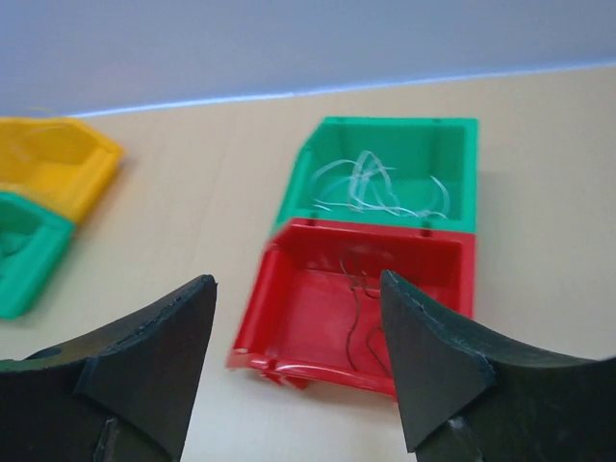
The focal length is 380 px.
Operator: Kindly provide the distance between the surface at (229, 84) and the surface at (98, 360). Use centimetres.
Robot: 53.3 centimetres
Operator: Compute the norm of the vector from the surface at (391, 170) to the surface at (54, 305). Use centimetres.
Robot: 39.2 centimetres
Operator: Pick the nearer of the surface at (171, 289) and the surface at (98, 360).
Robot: The surface at (98, 360)
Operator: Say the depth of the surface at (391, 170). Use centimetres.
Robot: 39.7 centimetres
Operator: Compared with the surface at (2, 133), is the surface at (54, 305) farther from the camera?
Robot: No
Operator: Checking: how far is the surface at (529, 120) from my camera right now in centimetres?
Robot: 42.4 centimetres
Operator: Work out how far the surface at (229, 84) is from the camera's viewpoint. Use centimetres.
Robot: 54.1 centimetres
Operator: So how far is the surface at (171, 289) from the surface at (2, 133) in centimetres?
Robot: 34.3 centimetres
